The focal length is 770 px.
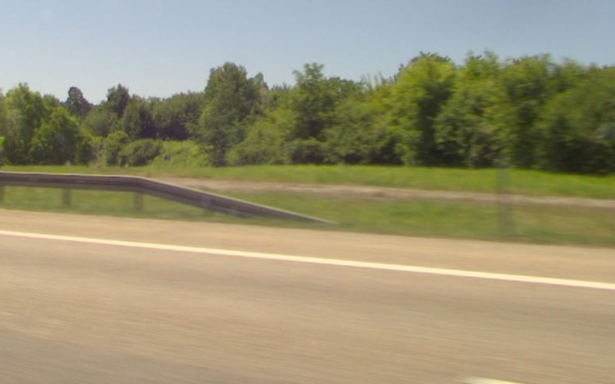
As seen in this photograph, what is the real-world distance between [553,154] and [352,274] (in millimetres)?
24652

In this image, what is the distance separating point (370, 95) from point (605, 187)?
2936cm

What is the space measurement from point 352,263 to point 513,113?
23.4 metres

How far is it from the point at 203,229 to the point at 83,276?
4.65 m

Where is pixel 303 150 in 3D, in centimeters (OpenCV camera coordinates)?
(-39, -236, 4635)

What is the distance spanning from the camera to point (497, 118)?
105 ft

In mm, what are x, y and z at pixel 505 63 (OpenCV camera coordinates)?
(8827, -5693, 36836)

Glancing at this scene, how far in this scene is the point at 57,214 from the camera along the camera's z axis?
14.5 metres

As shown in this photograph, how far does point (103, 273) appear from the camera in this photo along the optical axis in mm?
8319

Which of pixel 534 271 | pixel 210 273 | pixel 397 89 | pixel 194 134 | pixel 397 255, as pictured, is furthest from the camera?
pixel 194 134

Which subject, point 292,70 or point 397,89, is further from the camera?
point 292,70

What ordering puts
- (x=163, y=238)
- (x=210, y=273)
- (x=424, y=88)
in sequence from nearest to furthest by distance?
(x=210, y=273) → (x=163, y=238) → (x=424, y=88)

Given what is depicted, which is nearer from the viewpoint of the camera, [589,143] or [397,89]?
[589,143]

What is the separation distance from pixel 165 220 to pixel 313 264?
5.33 m

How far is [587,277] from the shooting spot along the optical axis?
913 centimetres

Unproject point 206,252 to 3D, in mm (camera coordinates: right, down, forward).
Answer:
(-1339, 770, 10215)

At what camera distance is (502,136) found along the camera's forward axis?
3159cm

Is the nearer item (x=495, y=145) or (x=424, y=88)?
(x=495, y=145)

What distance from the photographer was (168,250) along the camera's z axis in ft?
33.7

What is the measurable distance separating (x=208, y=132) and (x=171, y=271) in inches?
2320

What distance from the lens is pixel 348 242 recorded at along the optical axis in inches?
457

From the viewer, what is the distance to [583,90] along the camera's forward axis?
3263 cm

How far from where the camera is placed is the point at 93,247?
10392mm
